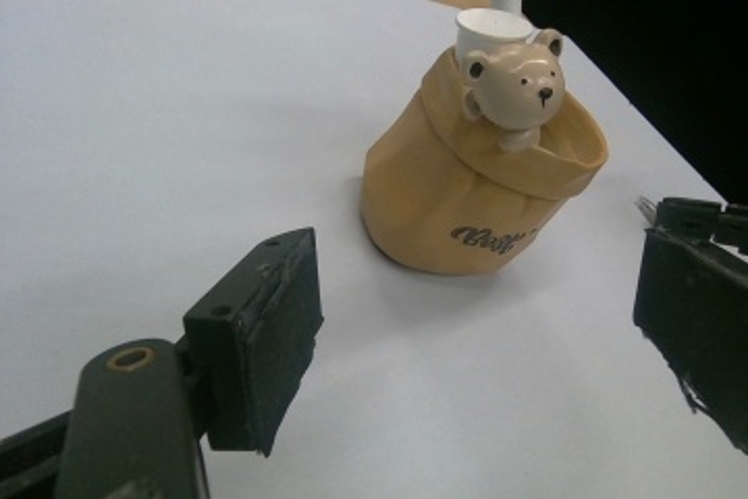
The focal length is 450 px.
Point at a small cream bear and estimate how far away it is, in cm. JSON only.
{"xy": [514, 77], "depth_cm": 13.0}
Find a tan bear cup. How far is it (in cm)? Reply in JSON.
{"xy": [489, 152], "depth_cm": 15.2}
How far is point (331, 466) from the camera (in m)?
0.134
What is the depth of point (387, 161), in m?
0.182
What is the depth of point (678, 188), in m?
0.434
